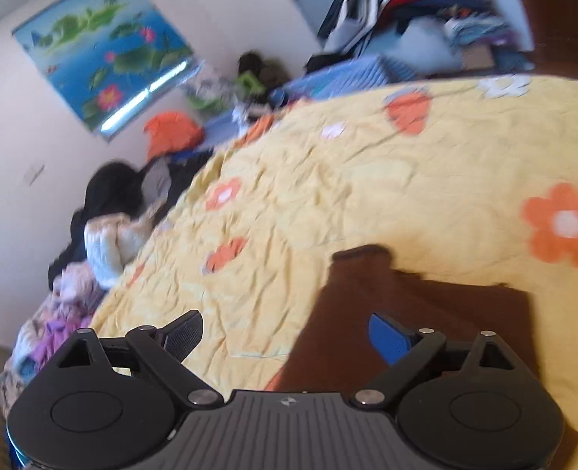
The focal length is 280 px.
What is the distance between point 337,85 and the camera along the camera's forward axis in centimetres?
75.9

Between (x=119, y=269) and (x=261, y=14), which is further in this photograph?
(x=261, y=14)

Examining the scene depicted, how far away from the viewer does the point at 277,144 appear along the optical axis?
0.593 meters

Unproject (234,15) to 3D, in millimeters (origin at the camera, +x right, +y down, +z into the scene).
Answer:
(-533, -2195, 2157)

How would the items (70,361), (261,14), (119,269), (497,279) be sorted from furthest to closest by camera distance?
(261,14) → (119,269) → (497,279) → (70,361)

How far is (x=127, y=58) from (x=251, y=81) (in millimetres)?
1152

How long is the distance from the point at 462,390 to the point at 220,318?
0.316 metres

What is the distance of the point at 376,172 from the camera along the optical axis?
354mm

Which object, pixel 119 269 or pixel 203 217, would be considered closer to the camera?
pixel 203 217

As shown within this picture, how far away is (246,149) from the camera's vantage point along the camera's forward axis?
0.665 metres

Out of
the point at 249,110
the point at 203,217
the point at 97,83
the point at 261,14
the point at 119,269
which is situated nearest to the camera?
the point at 203,217

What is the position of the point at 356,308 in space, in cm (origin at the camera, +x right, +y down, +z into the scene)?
(5.6, 6.0, 22.6)

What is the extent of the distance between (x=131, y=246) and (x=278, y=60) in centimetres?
256.3

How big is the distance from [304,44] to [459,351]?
2.809 metres

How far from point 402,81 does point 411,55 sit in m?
0.899

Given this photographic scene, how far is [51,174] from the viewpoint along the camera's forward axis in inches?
58.01

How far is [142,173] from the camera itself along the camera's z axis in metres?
0.974

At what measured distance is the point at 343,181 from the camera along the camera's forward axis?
38.0cm

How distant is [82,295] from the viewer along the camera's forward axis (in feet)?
2.320

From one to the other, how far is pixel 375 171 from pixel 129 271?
1.916 feet

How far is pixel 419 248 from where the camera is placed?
24.5 cm

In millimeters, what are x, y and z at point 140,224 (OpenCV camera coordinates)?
(-410, -32, 705)
